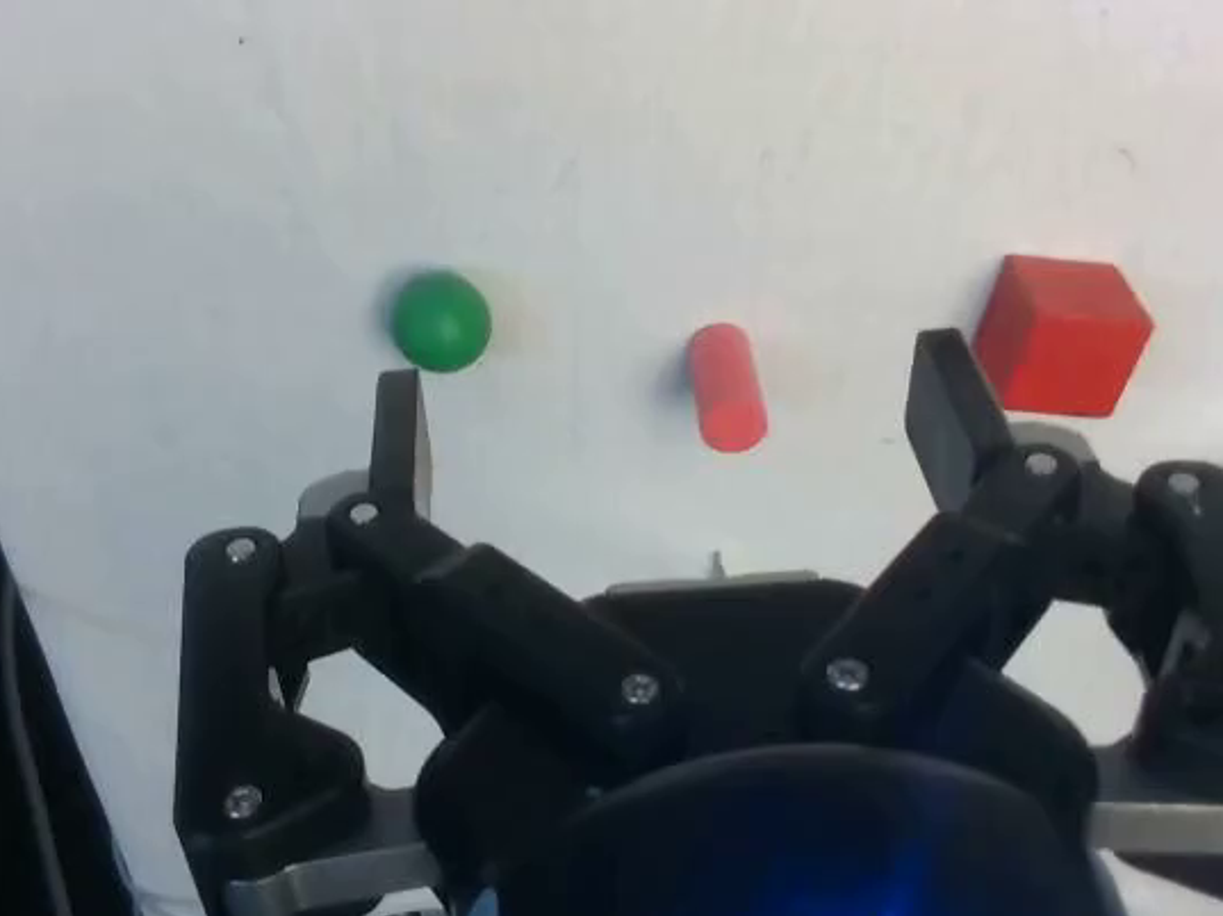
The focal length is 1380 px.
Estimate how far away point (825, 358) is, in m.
0.64
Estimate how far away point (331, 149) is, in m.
0.57
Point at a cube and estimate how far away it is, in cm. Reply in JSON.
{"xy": [1064, 331], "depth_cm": 56.6}
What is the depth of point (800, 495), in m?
0.69
